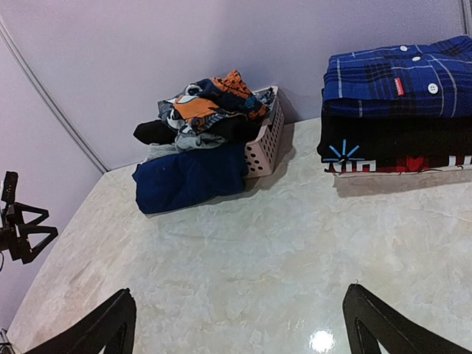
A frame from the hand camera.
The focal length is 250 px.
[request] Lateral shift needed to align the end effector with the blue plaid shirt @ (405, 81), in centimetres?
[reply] 19.8 centimetres to the right, more or less.
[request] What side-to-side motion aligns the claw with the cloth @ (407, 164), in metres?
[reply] Probably 0.223 metres to the right.
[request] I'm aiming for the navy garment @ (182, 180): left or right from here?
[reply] The navy garment @ (182, 180)? left.
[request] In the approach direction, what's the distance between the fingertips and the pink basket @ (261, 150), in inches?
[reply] Around 12.6 inches to go.
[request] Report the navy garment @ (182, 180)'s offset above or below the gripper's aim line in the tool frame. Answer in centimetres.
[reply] Shift 11.1 centimetres down.
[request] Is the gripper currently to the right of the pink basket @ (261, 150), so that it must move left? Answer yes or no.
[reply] No
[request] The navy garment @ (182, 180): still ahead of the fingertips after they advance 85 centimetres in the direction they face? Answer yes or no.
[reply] No
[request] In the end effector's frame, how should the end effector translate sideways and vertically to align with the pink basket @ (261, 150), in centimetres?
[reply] You'd move 3.9 centimetres to the right and 4.5 centimetres down.
